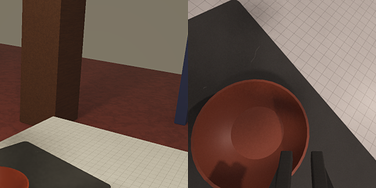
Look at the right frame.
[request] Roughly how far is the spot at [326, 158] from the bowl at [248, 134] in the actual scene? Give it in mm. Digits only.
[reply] 123
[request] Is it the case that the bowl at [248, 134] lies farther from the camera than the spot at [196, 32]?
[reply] no
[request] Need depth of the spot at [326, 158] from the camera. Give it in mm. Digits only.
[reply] 204
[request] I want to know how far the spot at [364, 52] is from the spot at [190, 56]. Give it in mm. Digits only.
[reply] 303
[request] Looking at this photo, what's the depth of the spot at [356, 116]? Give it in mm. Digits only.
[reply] 223
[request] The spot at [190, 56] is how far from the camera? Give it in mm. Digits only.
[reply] 237
